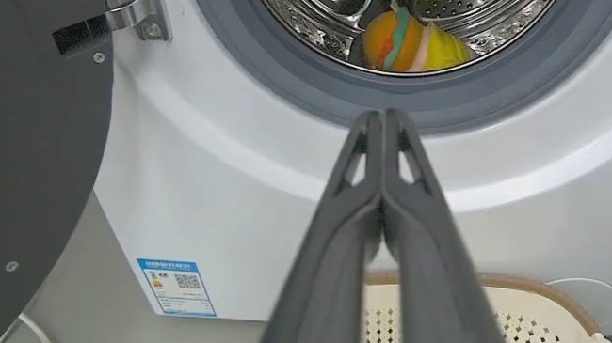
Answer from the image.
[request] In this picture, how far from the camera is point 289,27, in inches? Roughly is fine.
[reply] About 17 inches.
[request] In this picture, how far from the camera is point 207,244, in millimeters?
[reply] About 536 millimeters.
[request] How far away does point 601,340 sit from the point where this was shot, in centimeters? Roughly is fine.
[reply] Approximately 40 centimeters.
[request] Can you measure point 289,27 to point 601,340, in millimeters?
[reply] approx 414 millimeters
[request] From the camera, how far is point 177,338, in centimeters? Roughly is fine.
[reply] Somewhere near 66 centimeters.
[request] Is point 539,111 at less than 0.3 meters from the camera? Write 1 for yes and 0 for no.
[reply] 0
